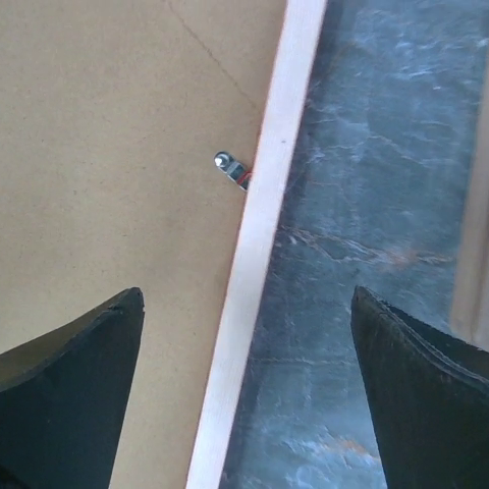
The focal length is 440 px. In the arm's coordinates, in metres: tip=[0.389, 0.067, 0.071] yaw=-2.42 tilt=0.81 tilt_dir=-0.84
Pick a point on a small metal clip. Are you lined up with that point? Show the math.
Small metal clip: at (228, 165)
Going straight down, the gripper lands at: (248, 276)
Error right in the picture ≈ -0.009 m
Error up in the picture ≈ 0.050 m
Picture right, in the arm's axes = (cos(yaw), sin(yaw)) = (cos(-2.42), sin(-2.42)) = (-0.751, -0.661)
Picture up, in the arm's axes = (-sin(yaw), cos(yaw)) = (0.661, -0.751)
Move = error right · picture right + error up · picture up = -0.009 · (-0.751, -0.661) + 0.050 · (0.661, -0.751) = (0.040, -0.032) m
Target = tip + move = (0.389, 0.067) + (0.040, -0.032) = (0.429, 0.035) m
Distance to move = √(0.040² + (-0.032)²) = 0.051 m
Lined up (within 0.02 m)? 0.051 ≥ 0.02, so no
